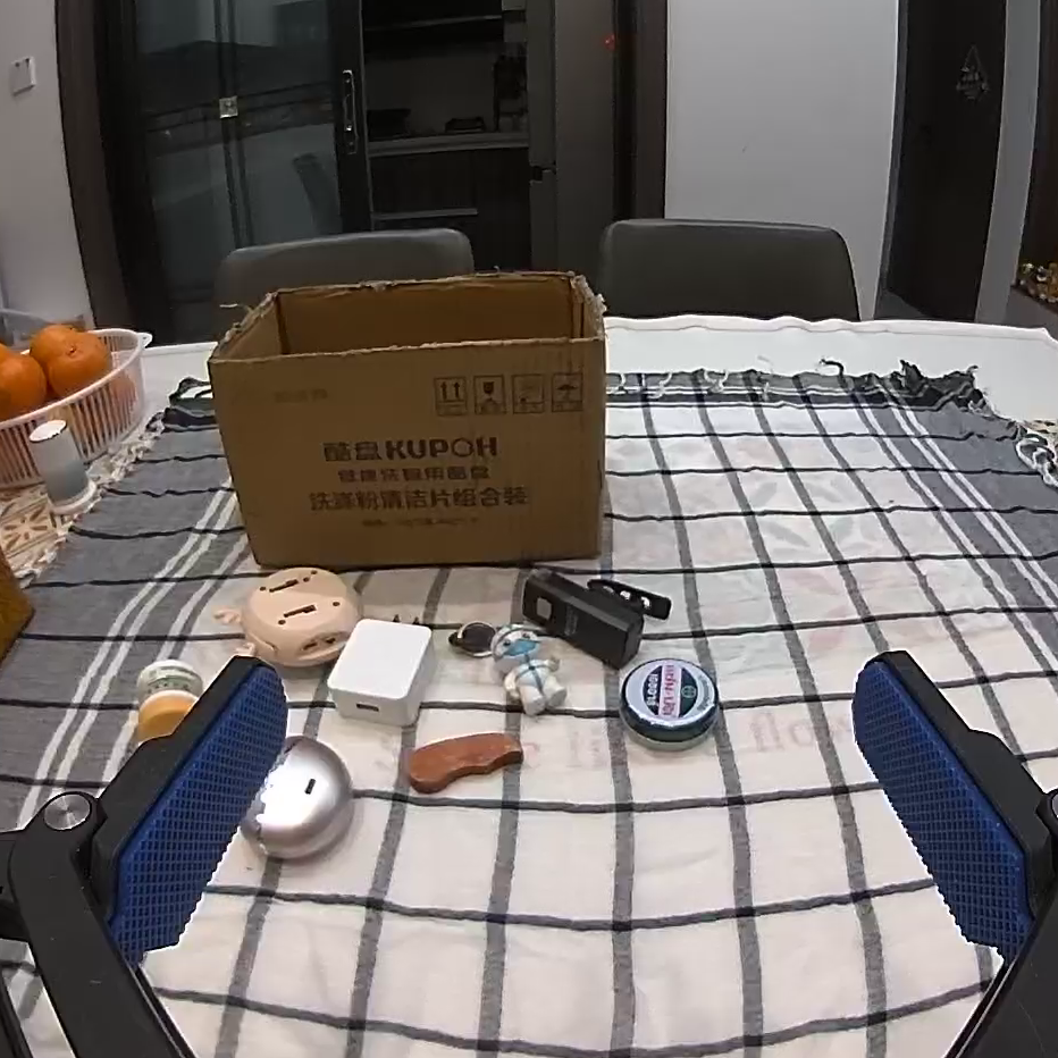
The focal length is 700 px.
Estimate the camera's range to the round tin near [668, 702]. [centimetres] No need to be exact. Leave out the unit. 33
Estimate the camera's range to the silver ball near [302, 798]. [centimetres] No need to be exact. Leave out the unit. 26
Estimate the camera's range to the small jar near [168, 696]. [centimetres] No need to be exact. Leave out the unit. 29
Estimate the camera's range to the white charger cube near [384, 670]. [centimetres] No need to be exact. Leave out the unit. 34
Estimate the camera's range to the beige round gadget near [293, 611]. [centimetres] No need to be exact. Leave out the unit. 36
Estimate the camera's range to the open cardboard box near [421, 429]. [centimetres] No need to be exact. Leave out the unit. 39
